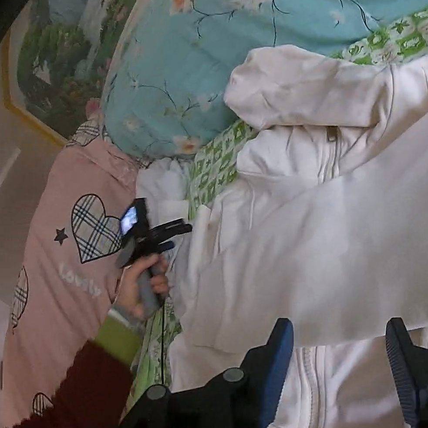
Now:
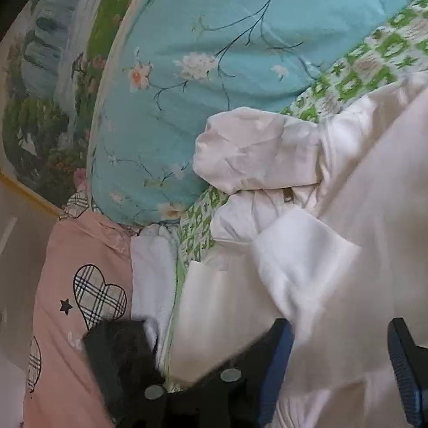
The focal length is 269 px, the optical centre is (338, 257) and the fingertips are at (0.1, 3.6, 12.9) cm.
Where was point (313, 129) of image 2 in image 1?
[378, 72]
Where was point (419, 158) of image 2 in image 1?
out of view
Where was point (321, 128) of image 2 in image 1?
[387, 72]
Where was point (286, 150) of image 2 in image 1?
[343, 88]
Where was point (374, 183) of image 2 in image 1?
out of view
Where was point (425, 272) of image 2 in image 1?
out of view
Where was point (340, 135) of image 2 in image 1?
[406, 83]
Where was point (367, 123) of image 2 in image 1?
out of view
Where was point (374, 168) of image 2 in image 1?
out of view
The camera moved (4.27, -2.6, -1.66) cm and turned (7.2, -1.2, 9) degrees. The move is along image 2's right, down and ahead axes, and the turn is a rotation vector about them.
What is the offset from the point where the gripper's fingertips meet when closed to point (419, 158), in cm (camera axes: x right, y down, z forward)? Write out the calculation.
In image 1: out of view, so can't triangulate
Depth by eye ≈ 18.0 cm
Right of the camera ≈ 5.9 cm
Down from the camera ≈ -7.2 cm
From the fingertips = (right, down, depth) − fingertips = (5.9, -7.2, 18.0) − (0.1, 3.6, 12.9) = (5.8, -10.8, 5.1) cm
If I closed now, would that point be between the fingertips? no
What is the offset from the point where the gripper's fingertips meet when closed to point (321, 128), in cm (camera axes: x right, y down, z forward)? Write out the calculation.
In image 1: (387, 72)
Lens distortion: too large to triangulate
Depth by eye ≈ 24.9 cm
Right of the camera ≈ -1.8 cm
Down from the camera ≈ -13.0 cm
From the fingertips = (right, down, depth) − fingertips = (-1.8, -13.0, 24.9) − (0.1, 3.6, 12.9) = (-1.9, -16.6, 12.0) cm
If I closed now, would that point be between the fingertips? no
